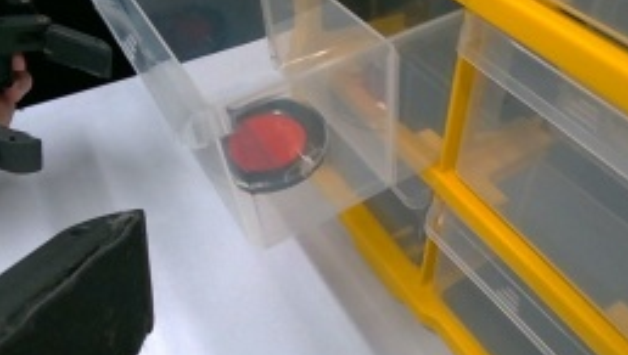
**Figure out whether the surface at 86,159 or the surface at 490,339 is nearer the camera.**
surface at 490,339

**Any disc in view? Return a boolean.**
true

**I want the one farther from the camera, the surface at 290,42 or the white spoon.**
not visible

**Looking at this photo, what's the depth of the surface at 551,59? Measure in cm.**
16.2

